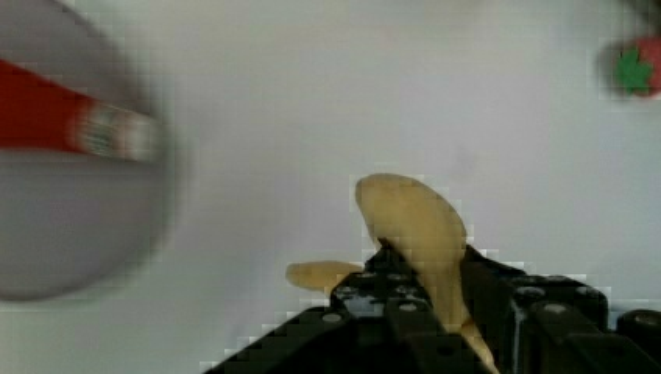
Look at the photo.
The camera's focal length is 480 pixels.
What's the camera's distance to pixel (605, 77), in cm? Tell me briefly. The z-distance from the camera to pixel (605, 77) is 35.6cm.
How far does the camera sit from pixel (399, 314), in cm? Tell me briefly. Measured from the camera, pixel (399, 314) is 10.9cm away.
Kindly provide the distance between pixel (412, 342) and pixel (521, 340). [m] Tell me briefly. Measured in 3D, the distance from pixel (412, 342) to pixel (521, 340) is 0.045m.
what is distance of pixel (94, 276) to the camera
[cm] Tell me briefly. Seen from the camera, pixel (94, 276) lies at a depth of 36.8cm.
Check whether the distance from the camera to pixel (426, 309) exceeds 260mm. No.
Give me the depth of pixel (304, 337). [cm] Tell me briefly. From the lens, pixel (304, 337) is about 10.0cm away.
